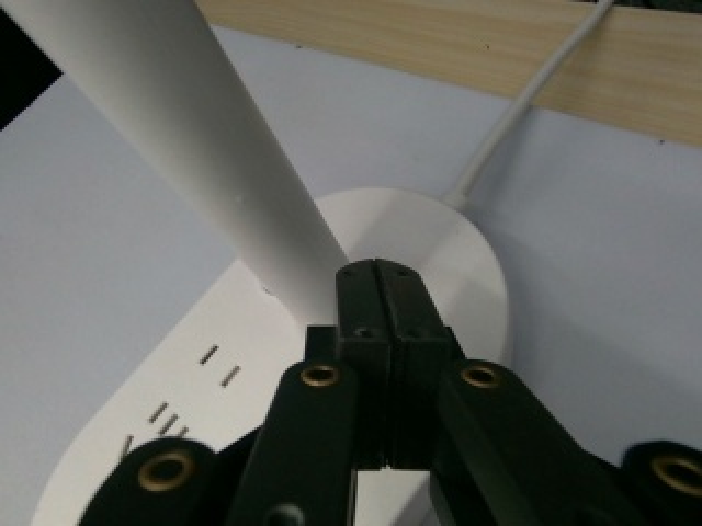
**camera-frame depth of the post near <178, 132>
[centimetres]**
Depth: 7.7 centimetres.

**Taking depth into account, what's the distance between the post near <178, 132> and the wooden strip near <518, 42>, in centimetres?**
I get 23.6 centimetres.

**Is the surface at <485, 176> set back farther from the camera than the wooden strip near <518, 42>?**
No.

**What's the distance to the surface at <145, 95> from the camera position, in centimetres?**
The depth is 7.1 centimetres.

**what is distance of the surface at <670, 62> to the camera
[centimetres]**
The depth is 22.1 centimetres.

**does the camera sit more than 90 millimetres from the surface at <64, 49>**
No.

